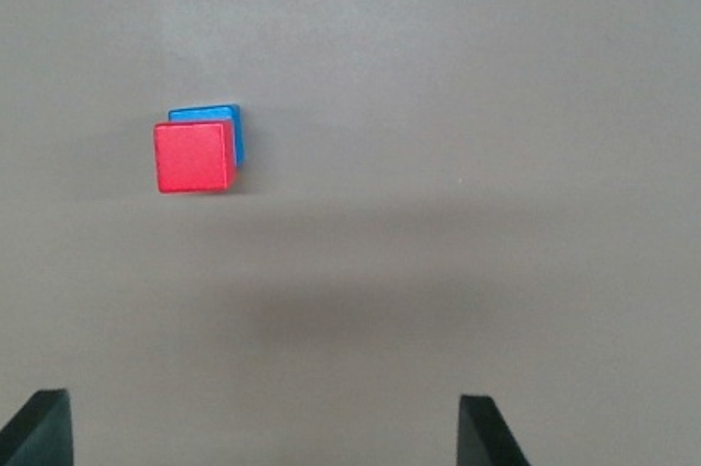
> how far do I still have to push forward to be even with the red block @ x=194, y=150
303 mm
> How big a vertical shift, in the gripper frame, aims the gripper at the red block @ x=194, y=150?
38 mm up
> Please report the distance between the fingertips and the blue block @ x=220, y=111.
366 mm
> what's the side-to-side gap from the fingers to the red block @ x=194, y=150
69 mm left
